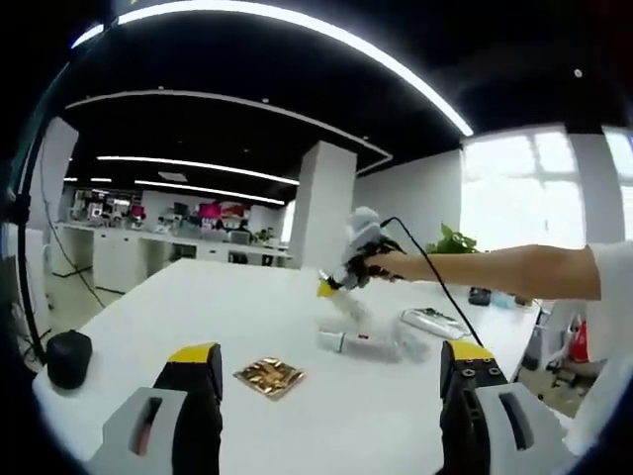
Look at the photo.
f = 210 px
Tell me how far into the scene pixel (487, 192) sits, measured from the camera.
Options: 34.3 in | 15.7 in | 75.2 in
75.2 in

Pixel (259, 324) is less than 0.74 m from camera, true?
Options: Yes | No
Yes

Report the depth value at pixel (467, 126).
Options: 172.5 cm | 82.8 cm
172.5 cm

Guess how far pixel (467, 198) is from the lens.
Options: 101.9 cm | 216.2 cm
216.2 cm

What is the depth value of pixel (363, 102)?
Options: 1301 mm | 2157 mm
2157 mm

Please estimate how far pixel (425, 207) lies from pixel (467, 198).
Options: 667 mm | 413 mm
667 mm

